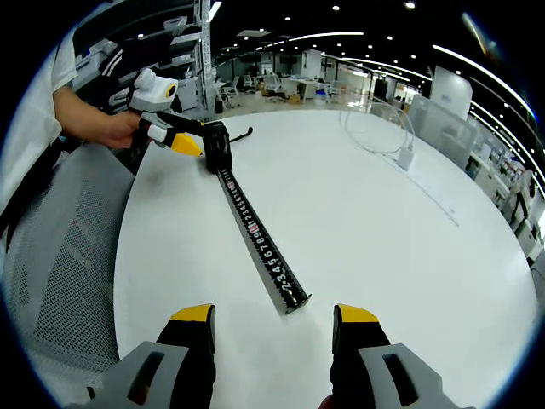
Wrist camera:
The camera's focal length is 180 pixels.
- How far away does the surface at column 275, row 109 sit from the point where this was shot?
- The camera is separated from the surface at column 275, row 109 by 3.311 m.
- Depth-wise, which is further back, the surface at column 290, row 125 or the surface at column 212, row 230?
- For the surface at column 290, row 125 versus the surface at column 212, row 230, the deeper object is the surface at column 290, row 125.
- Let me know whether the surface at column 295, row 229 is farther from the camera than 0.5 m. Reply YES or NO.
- NO
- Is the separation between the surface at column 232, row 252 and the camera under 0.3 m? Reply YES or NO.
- YES
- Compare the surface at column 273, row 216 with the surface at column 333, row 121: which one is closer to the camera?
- Comparing how far the surface at column 273, row 216 and the surface at column 333, row 121 are from the camera, the nearer is the surface at column 273, row 216.
